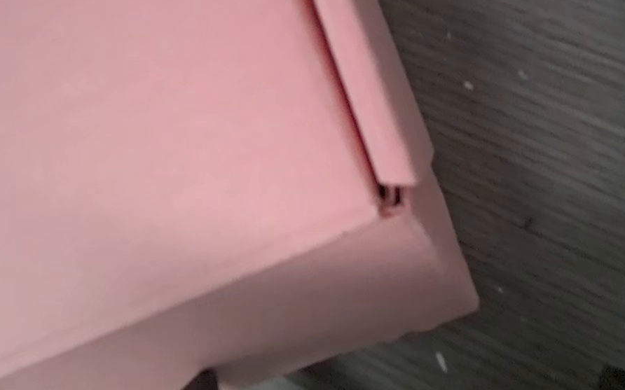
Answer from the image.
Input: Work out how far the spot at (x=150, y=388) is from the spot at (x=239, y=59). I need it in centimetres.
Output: 6.6cm
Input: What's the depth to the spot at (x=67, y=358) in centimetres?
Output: 9.1cm
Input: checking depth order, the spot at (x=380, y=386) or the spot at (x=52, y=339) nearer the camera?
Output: The spot at (x=52, y=339)
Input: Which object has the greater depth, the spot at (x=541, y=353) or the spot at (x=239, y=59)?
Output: The spot at (x=541, y=353)
